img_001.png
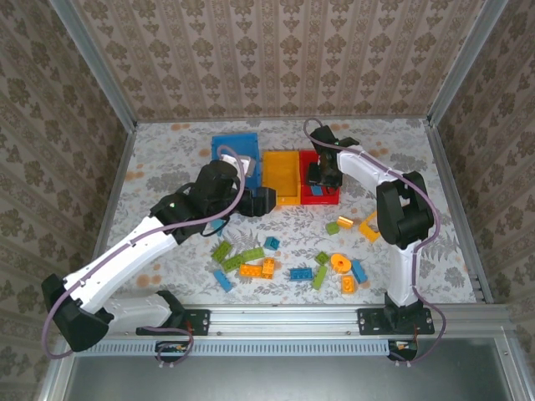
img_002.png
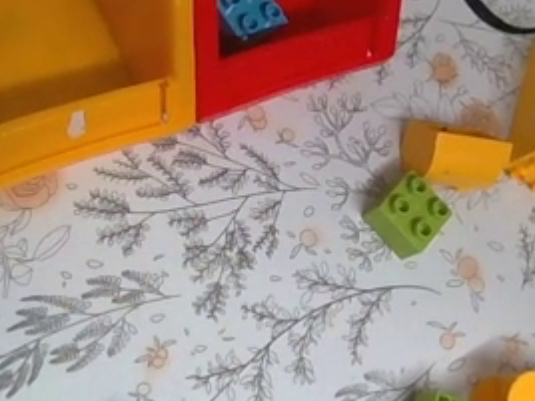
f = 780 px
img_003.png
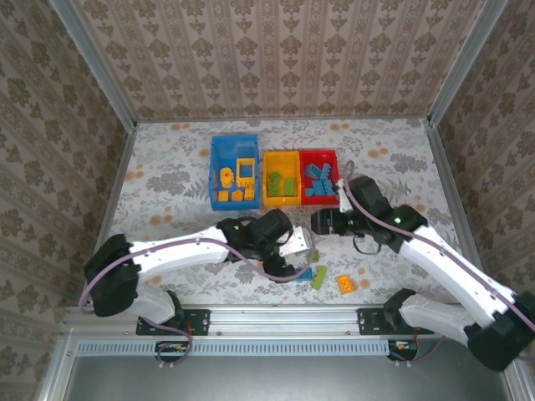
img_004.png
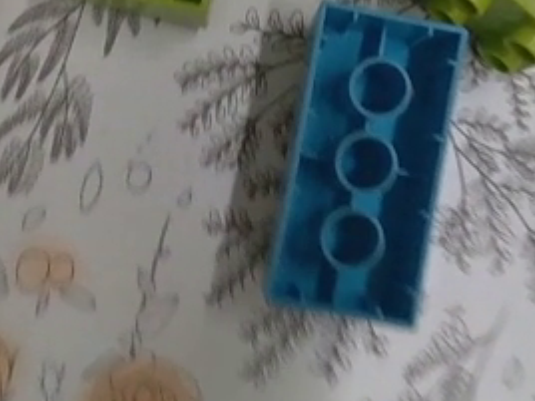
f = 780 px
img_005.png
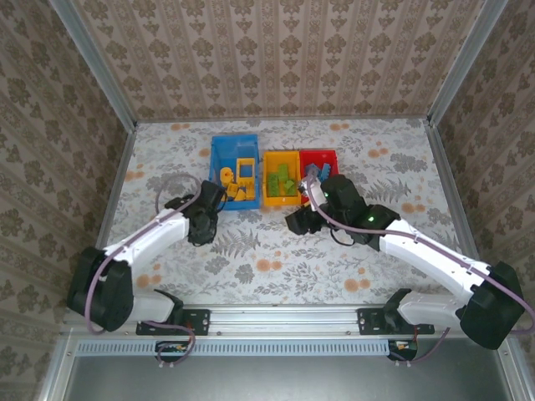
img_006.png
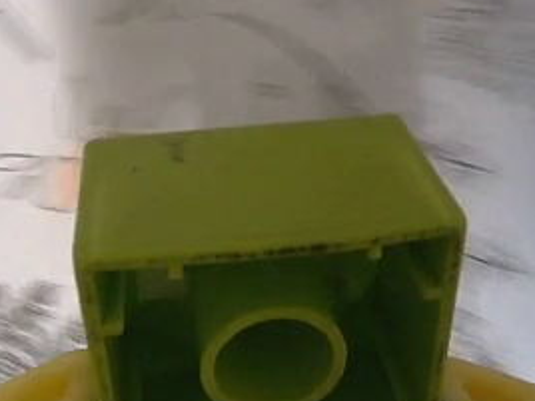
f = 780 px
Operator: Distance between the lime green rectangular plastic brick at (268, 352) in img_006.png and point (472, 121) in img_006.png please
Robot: 89 mm
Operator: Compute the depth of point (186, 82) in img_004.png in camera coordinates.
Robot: 181 mm
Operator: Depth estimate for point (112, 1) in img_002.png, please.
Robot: 362 mm
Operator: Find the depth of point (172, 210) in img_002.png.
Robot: 370 mm
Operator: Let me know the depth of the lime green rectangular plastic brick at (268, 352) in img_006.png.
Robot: 77 mm
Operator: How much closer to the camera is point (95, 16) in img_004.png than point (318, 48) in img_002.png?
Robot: 197 mm
